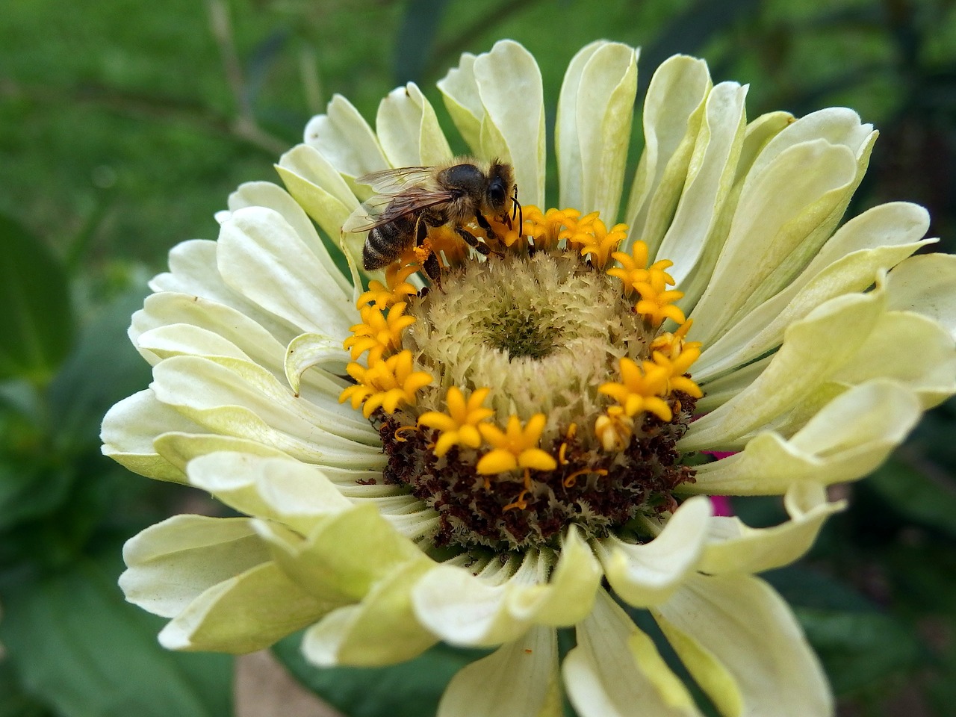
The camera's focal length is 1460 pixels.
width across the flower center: 0.025 m.
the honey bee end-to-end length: 0.014 m.
